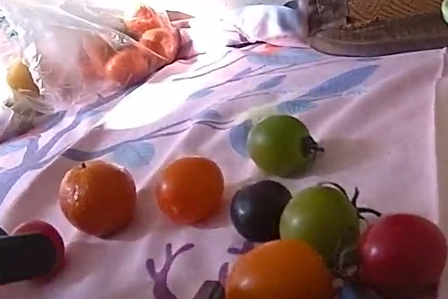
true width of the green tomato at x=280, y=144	32 millimeters
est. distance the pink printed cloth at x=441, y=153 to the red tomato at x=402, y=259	86 millimeters
